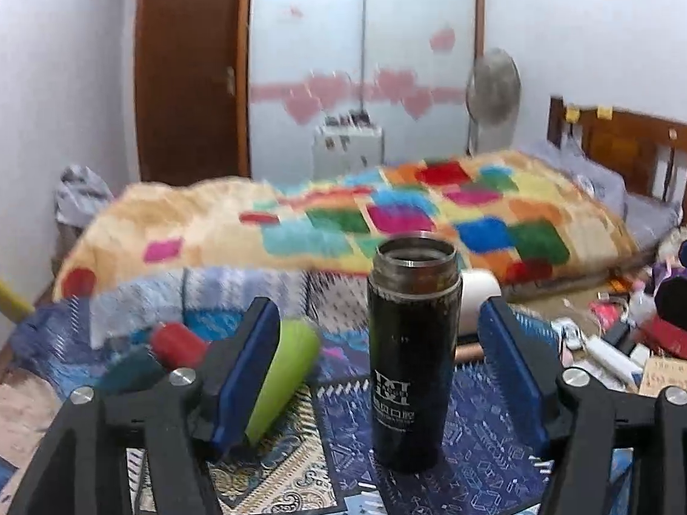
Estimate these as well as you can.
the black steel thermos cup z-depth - 21.7 centimetres
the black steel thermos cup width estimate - 5.7 centimetres
